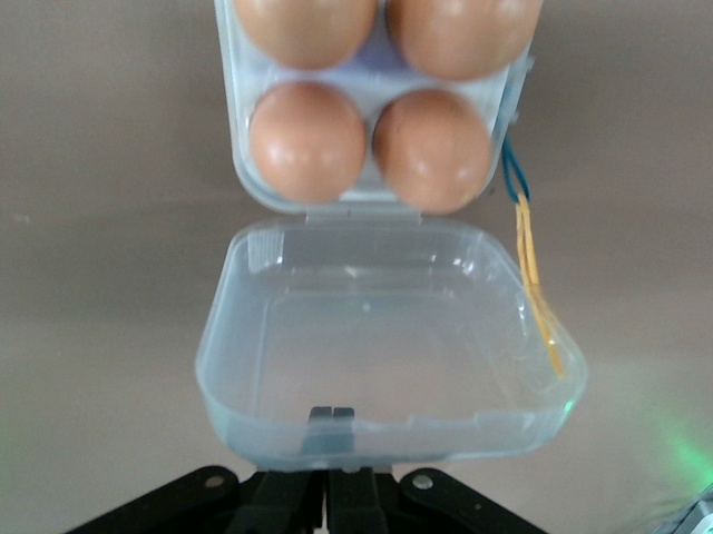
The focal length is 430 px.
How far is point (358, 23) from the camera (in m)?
0.114
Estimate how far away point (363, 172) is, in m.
0.169
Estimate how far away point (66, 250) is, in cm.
21.4
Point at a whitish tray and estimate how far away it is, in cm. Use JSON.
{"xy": [377, 68], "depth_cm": 13.9}
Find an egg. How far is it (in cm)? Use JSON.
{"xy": [309, 141], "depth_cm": 13.2}
